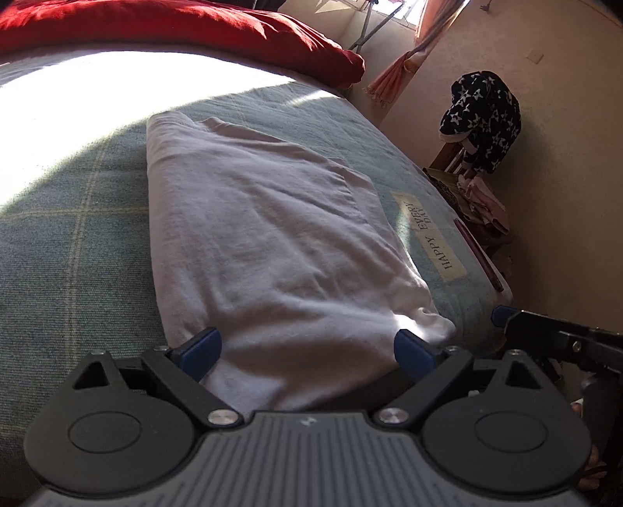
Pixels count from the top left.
far object the white garment at <265, 242> vs the star-print garment at <483, 121>: the star-print garment
the grey-green bedspread at <70, 250> distance from lens: 13 centimetres
camera range to the point at <415, 62>: 151 centimetres
line length the star-print garment at <483, 121> to the grey-green bedspread at <70, 250>: 129 centimetres
the point at <213, 196> z distance from camera: 20 centimetres
range offset the point at <551, 220> behind the point at <300, 334>: 83 centimetres
estimated 3D distance, the point at <155, 153> to the white garment at <265, 242>: 11 centimetres
the point at <213, 103> camera distance: 34 centimetres
